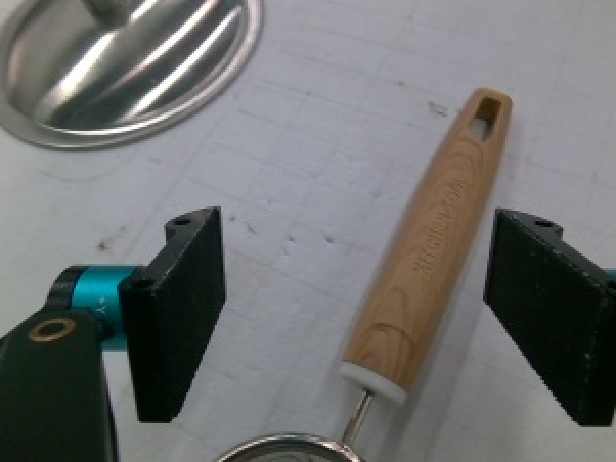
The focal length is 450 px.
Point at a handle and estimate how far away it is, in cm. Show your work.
Pixel: (422, 262)
Opposite edges: (400, 227), (466, 255)
Apparent span = √((466 − 400)² + (255 − 227)²) = 72 px
True span ≈ 2.3 cm
Distance = focal length × true span / apparent span = 450 × 2.3 / 72 = 14.4 cm
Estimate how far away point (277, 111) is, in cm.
19.7
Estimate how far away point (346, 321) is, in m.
0.150
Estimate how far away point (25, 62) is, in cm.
22.3
